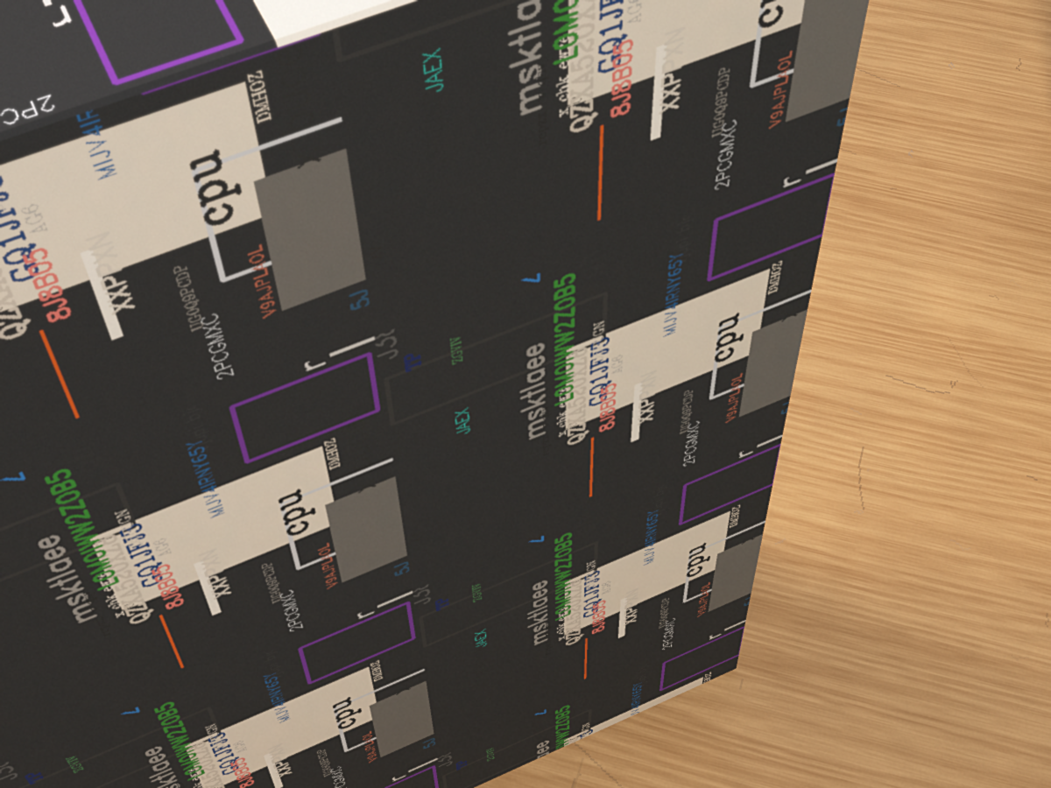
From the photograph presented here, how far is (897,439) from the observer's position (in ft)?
1.82

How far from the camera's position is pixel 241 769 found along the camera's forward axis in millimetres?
414

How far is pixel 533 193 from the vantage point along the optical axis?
29.2 cm

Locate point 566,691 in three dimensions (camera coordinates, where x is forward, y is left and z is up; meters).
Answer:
(0.466, -0.011, -0.080)

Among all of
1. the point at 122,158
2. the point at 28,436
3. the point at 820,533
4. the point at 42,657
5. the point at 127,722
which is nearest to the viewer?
the point at 122,158

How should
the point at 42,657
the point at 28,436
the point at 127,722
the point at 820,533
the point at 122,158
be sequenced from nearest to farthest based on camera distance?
the point at 122,158
the point at 28,436
the point at 42,657
the point at 127,722
the point at 820,533

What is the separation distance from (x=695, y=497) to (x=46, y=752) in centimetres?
15.7

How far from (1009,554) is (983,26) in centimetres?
23.0

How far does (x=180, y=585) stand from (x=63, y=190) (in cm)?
11.5

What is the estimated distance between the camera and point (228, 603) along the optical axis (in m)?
0.35

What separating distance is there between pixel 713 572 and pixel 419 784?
101 mm

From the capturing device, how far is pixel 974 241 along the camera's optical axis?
60.0 centimetres

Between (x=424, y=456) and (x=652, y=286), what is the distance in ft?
0.18

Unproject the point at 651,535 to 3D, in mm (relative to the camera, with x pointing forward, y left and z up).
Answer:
(415, -30, -34)

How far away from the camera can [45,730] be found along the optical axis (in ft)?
1.18

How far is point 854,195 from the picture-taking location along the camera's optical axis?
613mm

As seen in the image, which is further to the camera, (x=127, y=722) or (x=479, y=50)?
(x=127, y=722)

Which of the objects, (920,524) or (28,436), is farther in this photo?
(920,524)

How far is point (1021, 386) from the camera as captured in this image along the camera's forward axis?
0.57 meters

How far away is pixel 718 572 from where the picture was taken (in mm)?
450

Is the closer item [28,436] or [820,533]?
[28,436]

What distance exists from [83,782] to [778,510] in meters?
0.24

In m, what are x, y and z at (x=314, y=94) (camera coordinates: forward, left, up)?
(0.251, 0.031, 0.044)
